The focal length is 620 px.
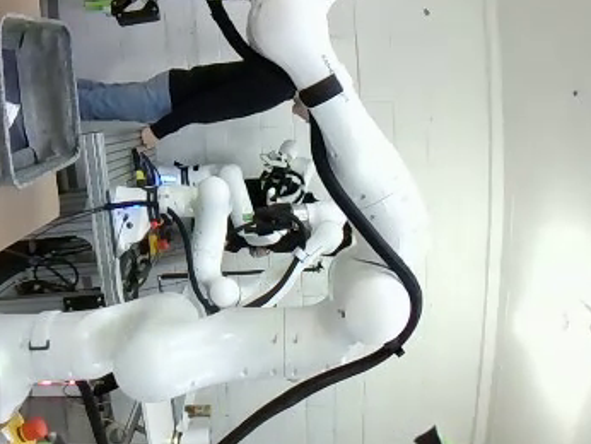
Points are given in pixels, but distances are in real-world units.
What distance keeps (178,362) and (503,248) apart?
324.1cm

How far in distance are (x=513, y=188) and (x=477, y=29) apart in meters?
0.98

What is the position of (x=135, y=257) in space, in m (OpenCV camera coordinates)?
(-0.580, 0.124, 2.209)

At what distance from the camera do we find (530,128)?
3.19 meters

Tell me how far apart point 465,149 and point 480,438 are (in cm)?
197.0

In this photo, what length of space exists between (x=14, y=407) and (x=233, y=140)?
8.383 ft

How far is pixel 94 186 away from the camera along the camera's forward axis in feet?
6.39

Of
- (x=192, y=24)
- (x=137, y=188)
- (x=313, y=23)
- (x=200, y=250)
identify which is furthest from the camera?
(x=192, y=24)

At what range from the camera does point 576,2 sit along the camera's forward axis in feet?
8.17

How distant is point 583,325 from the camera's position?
2664 millimetres

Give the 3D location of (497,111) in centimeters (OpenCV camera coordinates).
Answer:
(124.7, -68.6, 365.1)

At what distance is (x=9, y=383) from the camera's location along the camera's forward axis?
34.42 inches

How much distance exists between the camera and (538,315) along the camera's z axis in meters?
3.18

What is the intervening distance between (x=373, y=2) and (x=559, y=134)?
53.77 inches

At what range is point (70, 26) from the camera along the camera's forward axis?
3507 millimetres

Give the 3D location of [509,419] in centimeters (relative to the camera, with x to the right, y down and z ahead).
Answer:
(136.5, 118.1, 358.4)

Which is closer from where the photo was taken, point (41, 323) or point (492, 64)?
point (41, 323)

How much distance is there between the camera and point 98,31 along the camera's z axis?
3.52 m

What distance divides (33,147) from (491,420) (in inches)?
147.69

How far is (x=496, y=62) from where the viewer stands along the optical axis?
11.743 ft

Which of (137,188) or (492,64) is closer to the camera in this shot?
(137,188)

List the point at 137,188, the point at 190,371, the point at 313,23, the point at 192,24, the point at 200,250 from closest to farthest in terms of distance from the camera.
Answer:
the point at 313,23, the point at 190,371, the point at 200,250, the point at 137,188, the point at 192,24

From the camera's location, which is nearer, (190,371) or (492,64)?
(190,371)
